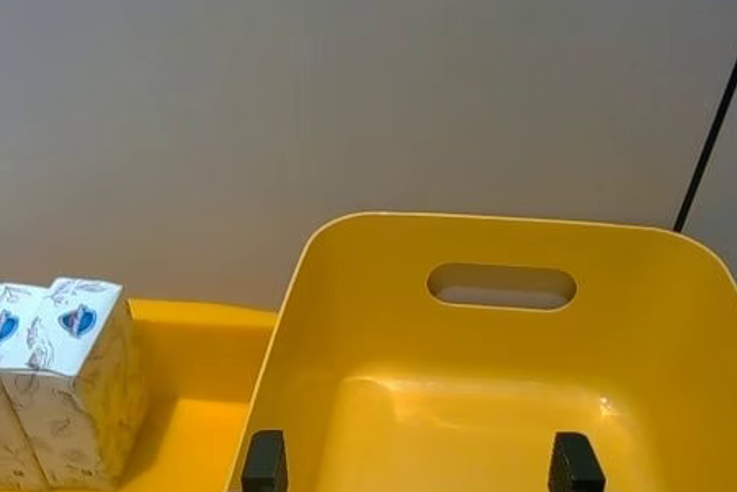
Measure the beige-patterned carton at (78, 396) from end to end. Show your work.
Real span ≈ 10.9 cm
Endpoints: (51, 287), (101, 488)
Span in the image = sqrt((101 - 51)^2 + (488 - 287)^2) = 207 px
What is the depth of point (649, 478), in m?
0.352
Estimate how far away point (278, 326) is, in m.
0.276
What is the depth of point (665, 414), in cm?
34.9
